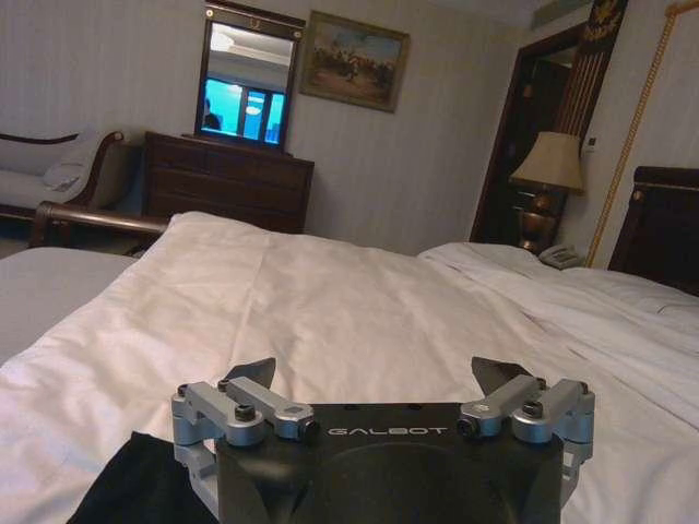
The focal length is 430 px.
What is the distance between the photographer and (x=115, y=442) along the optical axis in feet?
1.48

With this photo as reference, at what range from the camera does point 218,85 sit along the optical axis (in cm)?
328.0

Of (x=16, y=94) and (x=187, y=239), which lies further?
(x=16, y=94)

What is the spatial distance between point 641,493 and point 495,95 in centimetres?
370.6

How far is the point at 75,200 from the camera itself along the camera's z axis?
2.69 m

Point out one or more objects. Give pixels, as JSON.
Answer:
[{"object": "T-shirt", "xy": [137, 489]}]

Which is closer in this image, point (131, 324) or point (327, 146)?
point (131, 324)

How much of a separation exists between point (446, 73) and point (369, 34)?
0.71 meters

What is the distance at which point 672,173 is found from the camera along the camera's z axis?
6.508ft

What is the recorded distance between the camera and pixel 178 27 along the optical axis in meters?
3.15

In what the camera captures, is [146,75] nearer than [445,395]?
No

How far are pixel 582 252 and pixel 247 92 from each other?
2.64m

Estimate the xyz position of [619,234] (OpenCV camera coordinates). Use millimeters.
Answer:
(1385, -186, 2226)

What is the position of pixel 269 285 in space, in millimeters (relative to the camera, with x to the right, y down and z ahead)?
(-195, 37, 1009)

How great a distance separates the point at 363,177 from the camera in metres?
3.69

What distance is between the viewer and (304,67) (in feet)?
11.06

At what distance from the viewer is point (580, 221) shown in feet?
8.48

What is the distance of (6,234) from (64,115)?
98.0 centimetres
